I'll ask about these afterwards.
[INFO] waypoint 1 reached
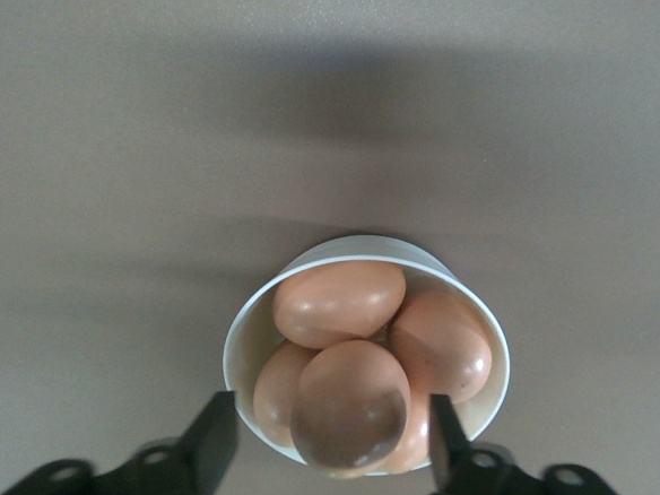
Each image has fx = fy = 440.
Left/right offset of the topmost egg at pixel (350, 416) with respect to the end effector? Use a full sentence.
The TCP must translate sideways to align with the topmost egg at pixel (350, 416), by 0.6 cm to the right.
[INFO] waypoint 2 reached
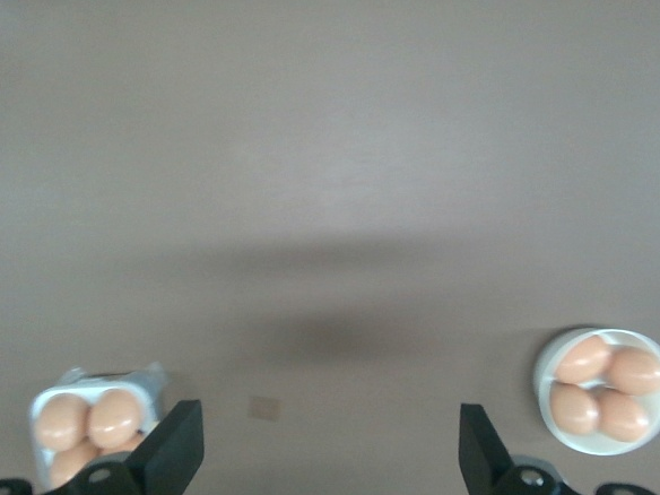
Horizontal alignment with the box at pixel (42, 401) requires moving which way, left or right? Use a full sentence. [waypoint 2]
Relative to the gripper, the box at pixel (42, 401) is on the left.
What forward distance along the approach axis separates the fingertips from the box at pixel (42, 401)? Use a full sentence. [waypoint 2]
The box at pixel (42, 401) lies ahead of the gripper tips, along the gripper axis, by 22.5 cm.
